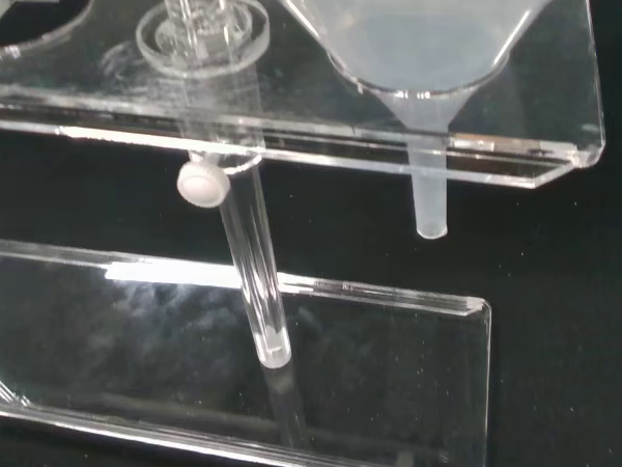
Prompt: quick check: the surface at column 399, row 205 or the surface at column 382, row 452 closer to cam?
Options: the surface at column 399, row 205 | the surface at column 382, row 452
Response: the surface at column 382, row 452

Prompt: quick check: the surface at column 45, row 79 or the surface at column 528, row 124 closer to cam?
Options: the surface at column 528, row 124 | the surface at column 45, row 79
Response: the surface at column 528, row 124

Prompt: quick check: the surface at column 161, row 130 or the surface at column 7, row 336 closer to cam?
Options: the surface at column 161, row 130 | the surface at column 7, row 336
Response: the surface at column 161, row 130

